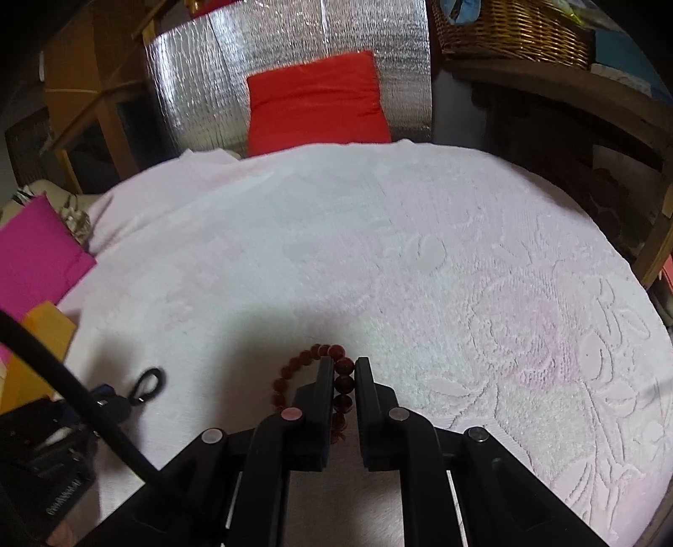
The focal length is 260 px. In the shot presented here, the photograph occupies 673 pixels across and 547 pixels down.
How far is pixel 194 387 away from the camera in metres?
0.167

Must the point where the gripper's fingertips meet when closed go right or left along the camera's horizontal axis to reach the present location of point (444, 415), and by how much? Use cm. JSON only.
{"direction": "right", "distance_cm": 6.3}

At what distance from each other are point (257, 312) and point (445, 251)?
7.23 inches

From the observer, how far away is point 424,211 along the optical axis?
28.8cm

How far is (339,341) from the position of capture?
7.20 inches

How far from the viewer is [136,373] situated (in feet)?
0.593

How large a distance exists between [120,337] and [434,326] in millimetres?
323

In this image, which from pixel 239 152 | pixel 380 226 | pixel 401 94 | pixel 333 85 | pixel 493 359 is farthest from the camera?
pixel 239 152

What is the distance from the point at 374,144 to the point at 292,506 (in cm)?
61.0

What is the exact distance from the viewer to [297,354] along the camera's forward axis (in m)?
0.178

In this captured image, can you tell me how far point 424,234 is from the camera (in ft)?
0.843

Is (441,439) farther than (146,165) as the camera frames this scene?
No

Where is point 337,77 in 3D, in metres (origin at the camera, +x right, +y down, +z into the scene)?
(-0.009, -0.651, 0.567)

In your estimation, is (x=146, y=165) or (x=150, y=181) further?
(x=146, y=165)

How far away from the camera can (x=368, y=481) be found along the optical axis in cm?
11.7

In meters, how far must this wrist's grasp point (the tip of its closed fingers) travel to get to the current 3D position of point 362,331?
0.060

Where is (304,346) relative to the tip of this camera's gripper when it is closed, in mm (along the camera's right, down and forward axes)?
(-27, 0, 53)

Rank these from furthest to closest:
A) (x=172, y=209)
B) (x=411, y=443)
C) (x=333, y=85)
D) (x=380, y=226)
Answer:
(x=333, y=85) > (x=172, y=209) > (x=380, y=226) > (x=411, y=443)

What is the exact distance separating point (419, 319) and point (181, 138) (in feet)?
3.591

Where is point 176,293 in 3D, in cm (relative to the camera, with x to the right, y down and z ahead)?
(-18.0, -0.4, 24.3)

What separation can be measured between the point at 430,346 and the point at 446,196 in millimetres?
236

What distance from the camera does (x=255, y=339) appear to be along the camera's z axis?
0.627ft

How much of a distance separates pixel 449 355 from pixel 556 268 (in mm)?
179

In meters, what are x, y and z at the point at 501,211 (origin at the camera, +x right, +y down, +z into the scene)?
(0.214, -0.113, 0.282)

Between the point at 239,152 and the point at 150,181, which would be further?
the point at 239,152

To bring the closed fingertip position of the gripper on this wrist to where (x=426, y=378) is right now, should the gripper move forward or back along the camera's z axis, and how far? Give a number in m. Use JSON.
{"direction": "forward", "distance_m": 0.028}

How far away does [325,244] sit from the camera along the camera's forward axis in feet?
0.850
